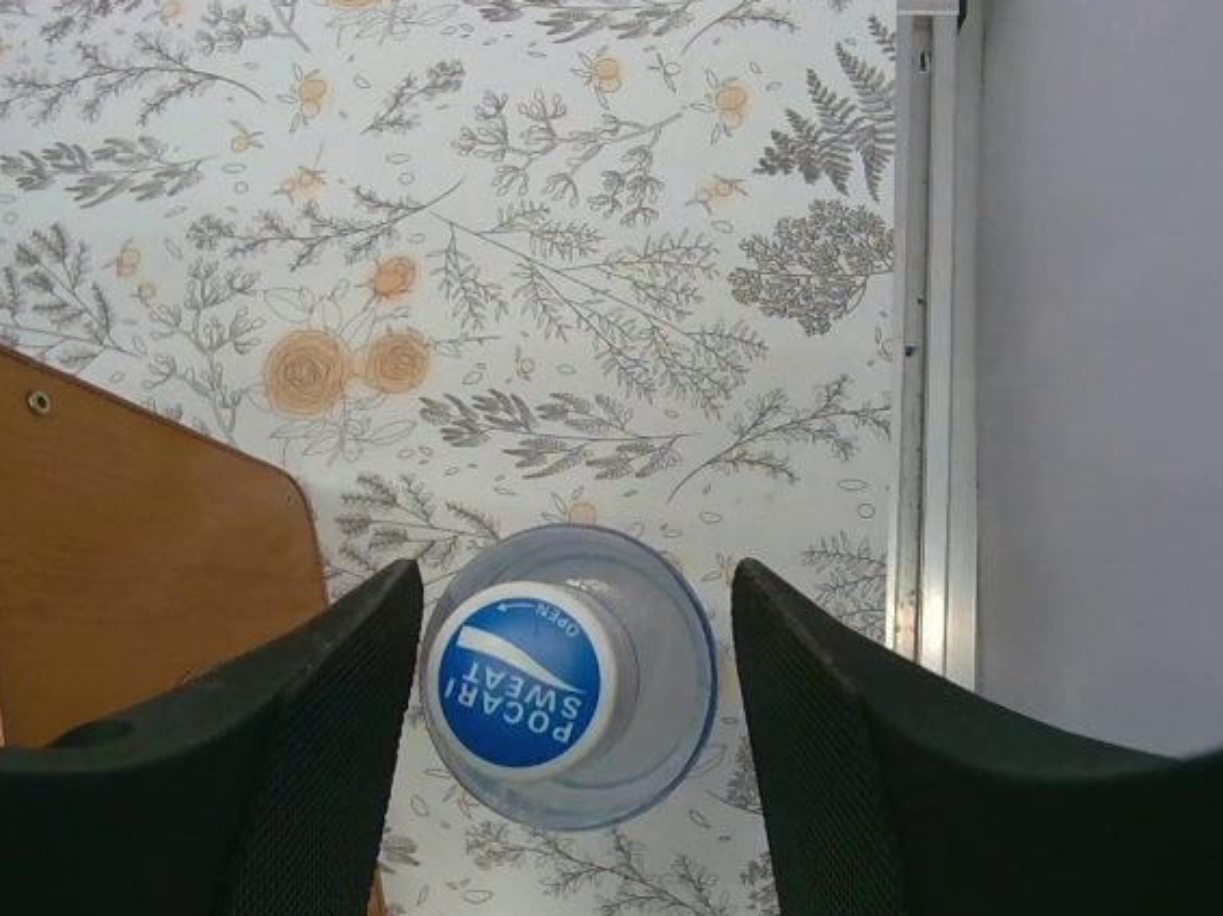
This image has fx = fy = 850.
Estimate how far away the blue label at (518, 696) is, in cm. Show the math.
Physical size ≈ 2.4 cm
Opposite edges: (518, 597), (518, 765)
Size in the image = 765 − 597 = 168 px
Distance from the camera = focal length × physical size / size in the image = 850 × 2.4 / 168 = 12.1 cm
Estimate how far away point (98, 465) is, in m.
0.22
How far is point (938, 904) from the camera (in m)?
0.06
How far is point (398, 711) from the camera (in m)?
0.13
